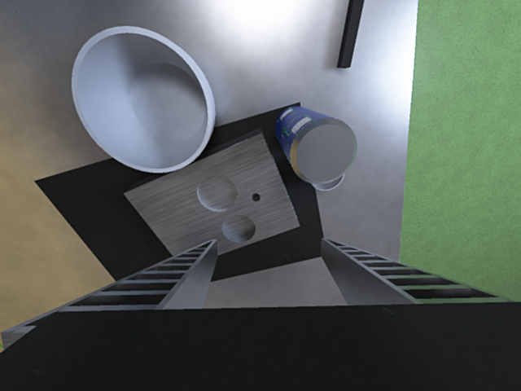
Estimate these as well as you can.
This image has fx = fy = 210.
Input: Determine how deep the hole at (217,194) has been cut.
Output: 7mm
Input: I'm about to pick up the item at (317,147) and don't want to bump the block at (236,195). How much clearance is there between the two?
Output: 15mm
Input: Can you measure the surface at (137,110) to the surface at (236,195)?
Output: 163mm
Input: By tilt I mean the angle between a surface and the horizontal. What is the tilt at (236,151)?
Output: 0°
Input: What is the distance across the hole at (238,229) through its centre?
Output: 48mm
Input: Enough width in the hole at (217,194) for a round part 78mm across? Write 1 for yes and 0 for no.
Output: 0
